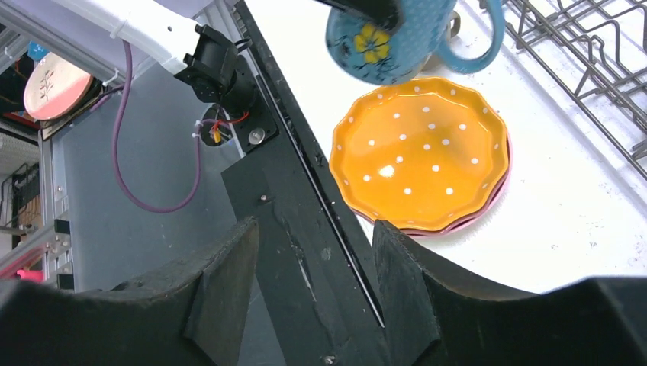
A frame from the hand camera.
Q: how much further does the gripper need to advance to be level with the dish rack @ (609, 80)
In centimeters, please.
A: About 24.7 cm, forward only.
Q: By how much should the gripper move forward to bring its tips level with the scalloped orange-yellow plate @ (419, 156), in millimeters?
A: 188 mm.
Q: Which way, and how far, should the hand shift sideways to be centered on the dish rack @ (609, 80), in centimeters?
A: Should be 33.3 cm to the right.
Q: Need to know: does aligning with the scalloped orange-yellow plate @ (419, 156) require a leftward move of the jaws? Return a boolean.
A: False
